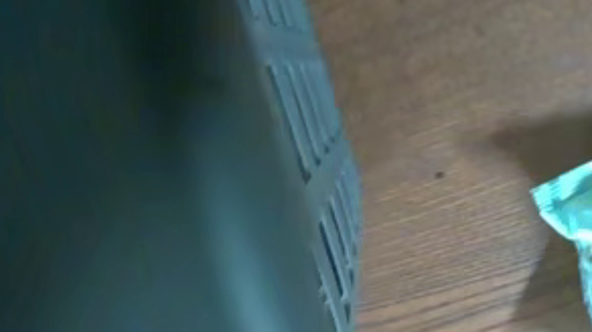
### I want the one farther from the camera, pixel (582, 195) or pixel (406, 118). Tell me briefly.
Seen from the camera, of pixel (582, 195) and pixel (406, 118) the further one is pixel (406, 118).

### camera to pixel (426, 11) distance pls
Tell me briefly.
Relative to the camera, pixel (426, 11) sits at a depth of 11.4 inches.

### how far away is pixel (520, 19) from the camera in this shot
Tell me briefly.
Pixel (520, 19) is at a depth of 11.1 inches.

### From this vantage point, how far off is pixel (372, 9)? Tell me briefly.
The distance between the lens and pixel (372, 9) is 11.6 inches.

